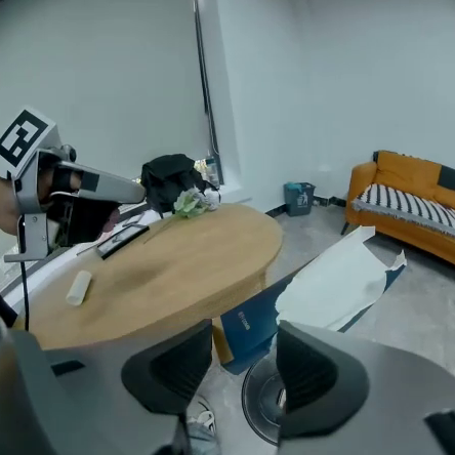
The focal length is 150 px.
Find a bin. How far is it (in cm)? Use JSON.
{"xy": [298, 195], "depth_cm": 132.0}
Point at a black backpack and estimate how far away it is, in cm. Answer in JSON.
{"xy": [166, 176], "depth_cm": 79.8}
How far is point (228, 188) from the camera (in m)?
1.115
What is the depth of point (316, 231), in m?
1.209
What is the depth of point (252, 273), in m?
0.301
